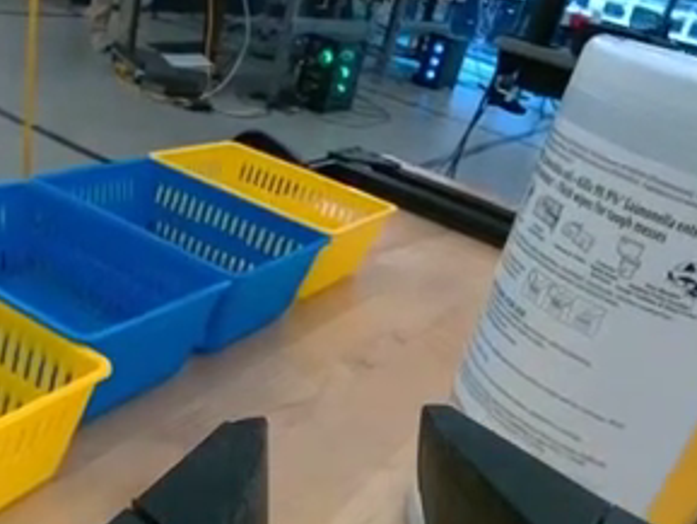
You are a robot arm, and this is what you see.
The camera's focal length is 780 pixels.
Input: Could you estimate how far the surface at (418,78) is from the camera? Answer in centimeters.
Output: 528.7
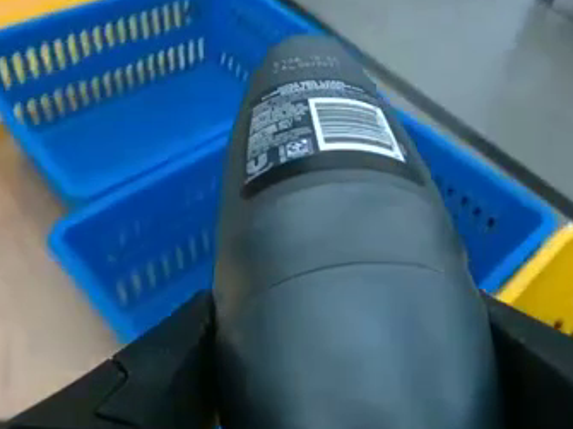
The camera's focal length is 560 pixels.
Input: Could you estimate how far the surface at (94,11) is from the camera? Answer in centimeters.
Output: 27.3
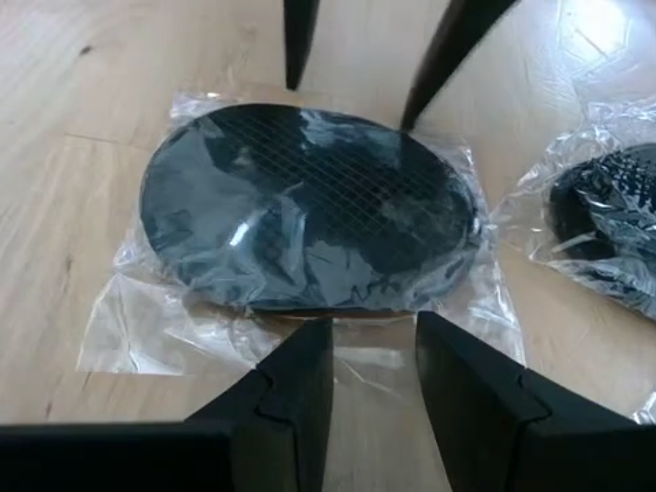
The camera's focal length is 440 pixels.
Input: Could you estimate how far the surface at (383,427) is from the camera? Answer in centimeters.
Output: 11.2
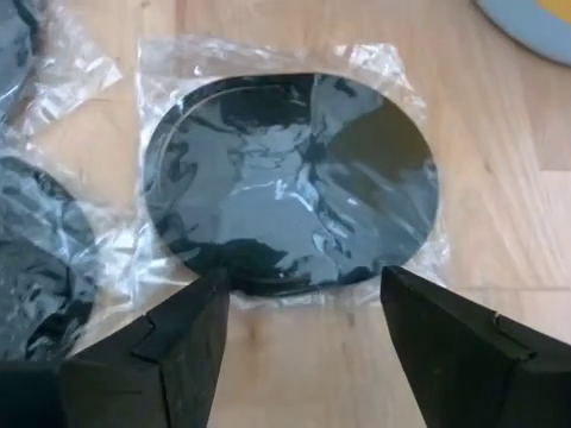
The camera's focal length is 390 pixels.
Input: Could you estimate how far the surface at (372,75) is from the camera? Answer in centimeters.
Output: 15.7
